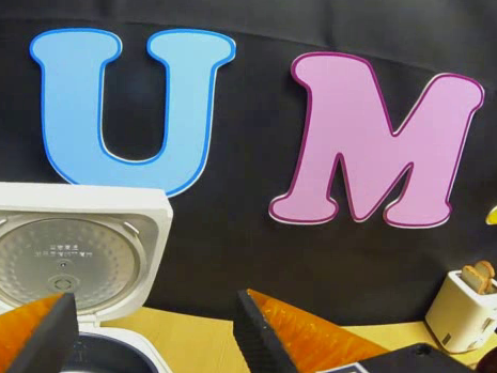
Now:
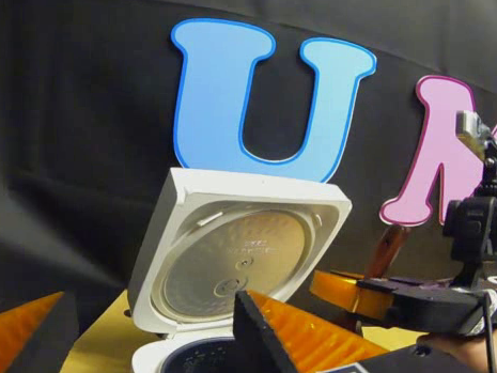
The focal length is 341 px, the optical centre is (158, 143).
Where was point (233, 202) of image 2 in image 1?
[10, 212]
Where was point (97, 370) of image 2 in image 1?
hidden
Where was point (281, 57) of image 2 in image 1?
[130, 56]
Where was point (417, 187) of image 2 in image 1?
[311, 181]
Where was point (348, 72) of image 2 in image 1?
[203, 61]
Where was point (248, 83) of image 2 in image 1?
[100, 87]
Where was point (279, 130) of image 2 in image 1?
[139, 130]
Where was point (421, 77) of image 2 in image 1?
[297, 56]
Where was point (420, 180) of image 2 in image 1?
[313, 172]
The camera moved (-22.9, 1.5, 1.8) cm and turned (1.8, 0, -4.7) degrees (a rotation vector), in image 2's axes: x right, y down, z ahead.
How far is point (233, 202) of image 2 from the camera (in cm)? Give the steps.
In image 1: (10, 212)
Lens distortion: too large to triangulate
Depth by eye ~ 30.2 cm
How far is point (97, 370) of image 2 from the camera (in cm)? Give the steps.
In image 1: hidden, so can't triangulate
Depth by eye ~ 44.0 cm
